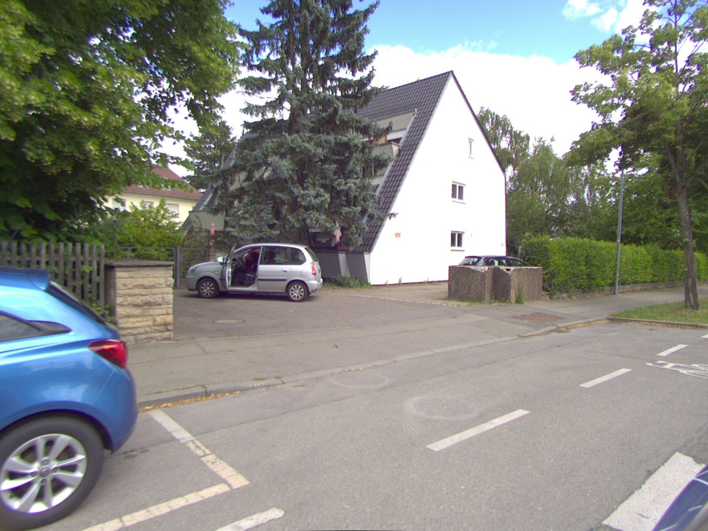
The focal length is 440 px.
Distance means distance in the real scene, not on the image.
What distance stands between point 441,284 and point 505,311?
32.2ft

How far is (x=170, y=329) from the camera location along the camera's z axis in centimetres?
702

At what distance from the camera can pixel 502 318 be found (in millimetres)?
10771

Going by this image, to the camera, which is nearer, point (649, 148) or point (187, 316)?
point (187, 316)

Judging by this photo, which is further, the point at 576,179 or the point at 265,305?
the point at 576,179

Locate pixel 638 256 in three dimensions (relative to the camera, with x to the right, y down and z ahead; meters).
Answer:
(13.03, -0.37, 20.16)

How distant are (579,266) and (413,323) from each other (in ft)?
31.0

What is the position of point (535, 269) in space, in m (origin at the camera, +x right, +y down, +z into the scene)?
(5.87, 0.13, 14.24)

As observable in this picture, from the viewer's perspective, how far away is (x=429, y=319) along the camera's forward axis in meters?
10.1

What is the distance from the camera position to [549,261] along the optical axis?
14.8 meters

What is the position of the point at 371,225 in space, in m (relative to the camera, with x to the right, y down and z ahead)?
(0.79, -1.78, 20.52)

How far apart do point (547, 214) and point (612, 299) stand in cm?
2227

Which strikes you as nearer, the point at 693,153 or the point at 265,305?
the point at 265,305

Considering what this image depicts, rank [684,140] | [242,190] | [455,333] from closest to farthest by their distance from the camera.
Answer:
1. [455,333]
2. [684,140]
3. [242,190]

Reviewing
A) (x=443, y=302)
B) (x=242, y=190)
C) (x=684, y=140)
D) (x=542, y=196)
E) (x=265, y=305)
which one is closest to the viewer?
(x=265, y=305)

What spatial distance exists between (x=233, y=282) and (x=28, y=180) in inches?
274

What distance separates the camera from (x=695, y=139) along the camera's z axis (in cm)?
1443

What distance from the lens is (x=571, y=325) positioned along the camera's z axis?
10675 millimetres

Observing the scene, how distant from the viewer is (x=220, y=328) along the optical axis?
26.3 ft

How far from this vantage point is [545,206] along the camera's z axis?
3351cm

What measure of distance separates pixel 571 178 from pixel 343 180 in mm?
26125

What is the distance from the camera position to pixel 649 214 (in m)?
29.3

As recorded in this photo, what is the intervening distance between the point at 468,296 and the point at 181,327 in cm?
895
